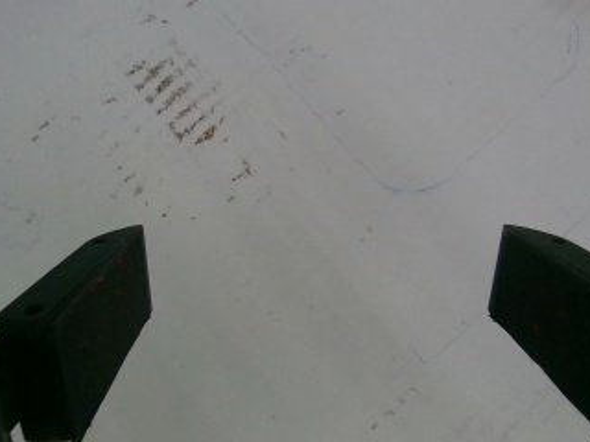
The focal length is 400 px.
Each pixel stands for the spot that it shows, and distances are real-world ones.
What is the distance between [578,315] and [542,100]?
9.38 inches

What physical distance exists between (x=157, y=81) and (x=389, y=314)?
20.6cm

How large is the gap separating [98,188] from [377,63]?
195 millimetres

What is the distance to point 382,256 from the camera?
0.242 meters

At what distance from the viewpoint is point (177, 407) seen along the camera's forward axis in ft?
0.735

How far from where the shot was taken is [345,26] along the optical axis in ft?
0.876

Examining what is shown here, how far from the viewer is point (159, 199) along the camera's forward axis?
243 mm

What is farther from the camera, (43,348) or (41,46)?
(41,46)

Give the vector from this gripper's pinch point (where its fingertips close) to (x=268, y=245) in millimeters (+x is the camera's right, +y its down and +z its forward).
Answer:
(-21, 9, 128)

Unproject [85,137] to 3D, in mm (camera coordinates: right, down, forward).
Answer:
(-133, -53, 248)

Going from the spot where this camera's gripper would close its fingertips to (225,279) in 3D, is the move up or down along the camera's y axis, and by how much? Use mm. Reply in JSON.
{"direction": "down", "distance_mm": 28}

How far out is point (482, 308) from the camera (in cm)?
23.9

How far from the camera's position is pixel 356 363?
231mm

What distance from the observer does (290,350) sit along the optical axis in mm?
231

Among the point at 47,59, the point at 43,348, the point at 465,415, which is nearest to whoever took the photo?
the point at 43,348

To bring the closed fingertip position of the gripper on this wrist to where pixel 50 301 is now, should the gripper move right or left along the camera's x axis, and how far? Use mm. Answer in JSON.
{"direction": "left", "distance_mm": 45}

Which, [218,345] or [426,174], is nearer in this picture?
[218,345]

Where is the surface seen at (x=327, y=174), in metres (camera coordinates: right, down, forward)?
(0.020, -0.029, 0.250)

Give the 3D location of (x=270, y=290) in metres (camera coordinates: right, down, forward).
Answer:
(-0.015, 0.041, 0.237)

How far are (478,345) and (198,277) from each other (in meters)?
0.169

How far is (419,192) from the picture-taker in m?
0.250

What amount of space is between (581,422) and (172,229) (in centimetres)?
26.0

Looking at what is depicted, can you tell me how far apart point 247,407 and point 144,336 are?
7.2cm

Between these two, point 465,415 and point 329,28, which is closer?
point 465,415

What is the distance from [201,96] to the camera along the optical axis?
255 millimetres

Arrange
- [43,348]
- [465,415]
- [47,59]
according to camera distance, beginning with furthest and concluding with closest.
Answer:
[47,59] > [465,415] > [43,348]

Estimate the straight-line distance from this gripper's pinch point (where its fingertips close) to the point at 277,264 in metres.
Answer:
0.129
